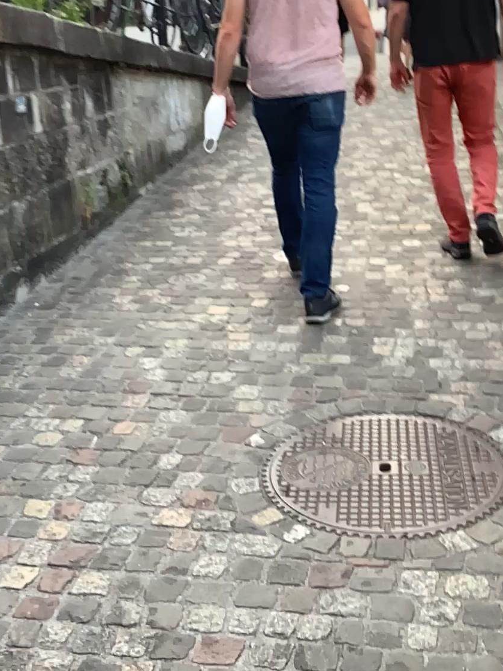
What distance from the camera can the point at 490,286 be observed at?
13.9ft

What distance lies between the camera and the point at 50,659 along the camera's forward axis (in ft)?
7.22

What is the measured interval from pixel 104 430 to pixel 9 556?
71cm

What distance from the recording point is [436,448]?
9.70 feet

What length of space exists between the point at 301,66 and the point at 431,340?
1.21 m

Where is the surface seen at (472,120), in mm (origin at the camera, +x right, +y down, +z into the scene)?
(1026, -996, 4370)

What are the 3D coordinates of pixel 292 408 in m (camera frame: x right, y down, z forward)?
(0.14, 0.25, 3.28)

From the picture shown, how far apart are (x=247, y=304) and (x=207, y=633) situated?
2168 mm

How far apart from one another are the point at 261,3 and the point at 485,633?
2.55 metres

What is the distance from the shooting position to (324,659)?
213cm

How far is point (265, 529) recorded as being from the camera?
2617 mm

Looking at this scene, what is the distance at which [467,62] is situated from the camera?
4336 millimetres

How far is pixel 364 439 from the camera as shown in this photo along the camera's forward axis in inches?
120

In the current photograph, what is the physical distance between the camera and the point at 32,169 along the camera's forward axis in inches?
186

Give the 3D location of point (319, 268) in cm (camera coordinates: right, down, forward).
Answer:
(29, -29, 409)

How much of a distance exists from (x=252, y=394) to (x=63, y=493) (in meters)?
0.81

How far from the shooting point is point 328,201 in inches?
160
